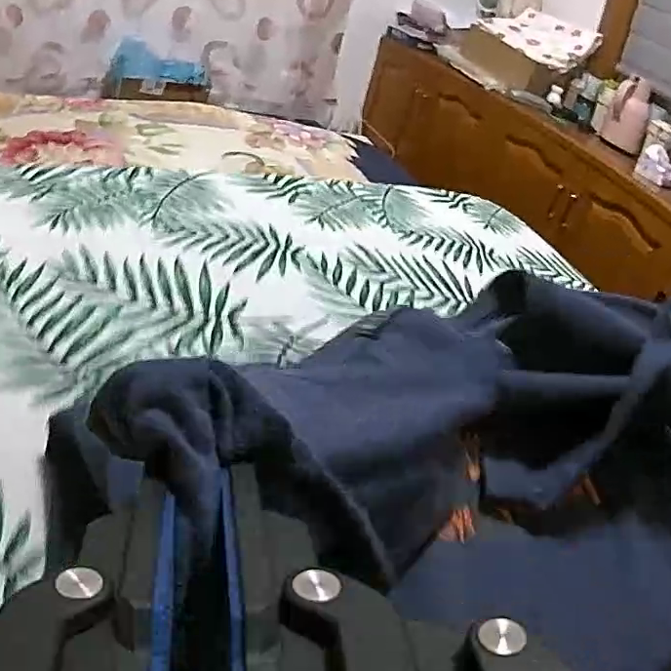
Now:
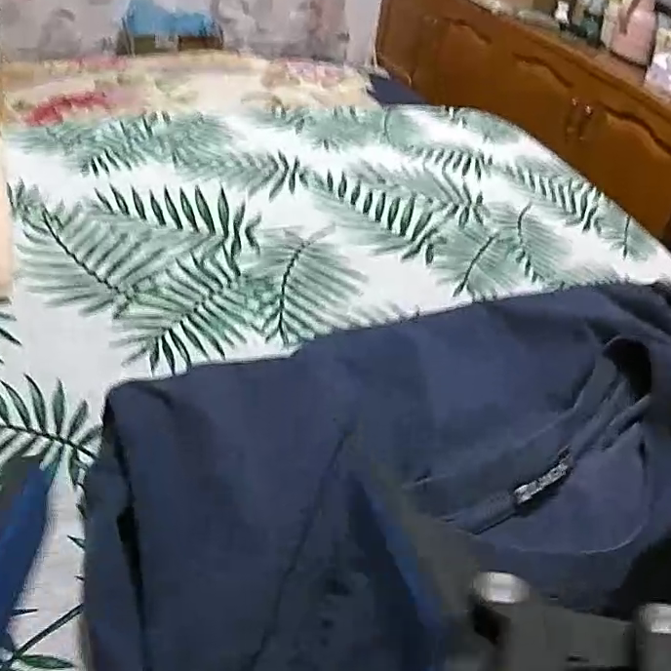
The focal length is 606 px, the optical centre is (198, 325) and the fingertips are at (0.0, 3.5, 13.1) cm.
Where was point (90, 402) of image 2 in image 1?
[33, 513]
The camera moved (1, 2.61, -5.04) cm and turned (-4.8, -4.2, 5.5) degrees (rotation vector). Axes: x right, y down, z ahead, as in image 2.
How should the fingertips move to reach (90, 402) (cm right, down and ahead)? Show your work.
In image 1: (33, 513)
Lens distortion: too large to triangulate
Depth ≈ 29.0 cm
Right of the camera = (x − centre x) × depth ÷ focal length = (90 − 198) × 29.0 ÷ 606 = -5.2 cm
Down from the camera = (y − centre y) × depth ÷ focal length = (402 − 325) × 29.0 ÷ 606 = 3.7 cm
From the fingertips = (right, down, depth) − fingertips = (-5.2, 3.7, 29.0) − (0.0, 3.5, 13.1) = (-5.2, 0.2, 15.9) cm
Would the fingertips close on that exact spot? no
